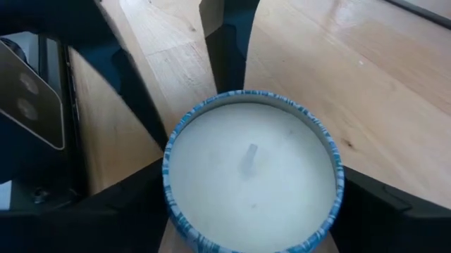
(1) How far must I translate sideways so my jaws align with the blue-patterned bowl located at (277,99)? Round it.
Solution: It comes to 0.01 m right.
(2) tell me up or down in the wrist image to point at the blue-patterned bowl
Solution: I'd say up.
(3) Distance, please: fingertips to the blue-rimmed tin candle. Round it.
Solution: I'd put it at 0.03 m.
